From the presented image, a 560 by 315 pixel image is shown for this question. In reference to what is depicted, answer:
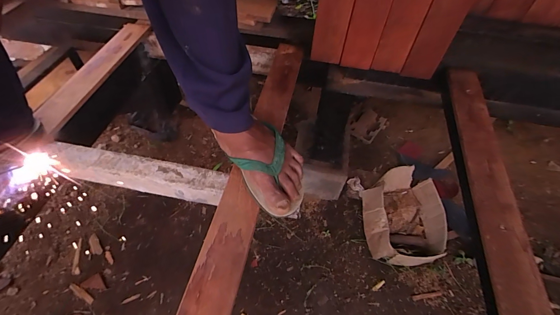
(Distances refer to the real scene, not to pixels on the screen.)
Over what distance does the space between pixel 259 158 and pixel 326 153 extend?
1.992ft

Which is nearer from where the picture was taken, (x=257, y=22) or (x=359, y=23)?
(x=359, y=23)

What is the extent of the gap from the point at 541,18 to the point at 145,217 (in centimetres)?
133.4

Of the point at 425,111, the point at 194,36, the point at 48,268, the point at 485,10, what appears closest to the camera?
the point at 194,36

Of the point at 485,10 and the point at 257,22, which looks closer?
the point at 485,10

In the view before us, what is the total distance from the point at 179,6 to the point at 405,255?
1.01 metres

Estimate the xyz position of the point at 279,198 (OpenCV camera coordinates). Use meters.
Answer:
(0.000, 0.061, 0.426)

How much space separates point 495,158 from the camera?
479 millimetres

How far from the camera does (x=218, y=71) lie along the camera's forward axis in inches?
15.68

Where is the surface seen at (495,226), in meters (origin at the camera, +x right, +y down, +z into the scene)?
(0.324, 0.104, 0.429)

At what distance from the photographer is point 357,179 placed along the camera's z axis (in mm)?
1265

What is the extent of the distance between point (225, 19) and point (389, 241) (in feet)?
3.06

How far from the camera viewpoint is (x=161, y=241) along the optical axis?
3.747 ft

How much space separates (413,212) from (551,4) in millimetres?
829

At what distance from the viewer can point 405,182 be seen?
119.9 cm

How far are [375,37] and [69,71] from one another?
946 mm

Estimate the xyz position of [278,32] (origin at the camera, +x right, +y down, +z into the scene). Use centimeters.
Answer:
(-0.3, -32.2, 74.0)

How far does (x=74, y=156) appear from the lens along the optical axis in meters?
0.50

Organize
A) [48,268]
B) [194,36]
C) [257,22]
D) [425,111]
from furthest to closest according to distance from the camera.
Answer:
[425,111]
[48,268]
[257,22]
[194,36]

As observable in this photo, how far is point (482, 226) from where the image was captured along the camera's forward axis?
42.9 cm

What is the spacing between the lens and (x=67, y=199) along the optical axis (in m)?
1.16

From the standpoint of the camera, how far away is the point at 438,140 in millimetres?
1384

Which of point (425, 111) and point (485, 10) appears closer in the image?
point (485, 10)
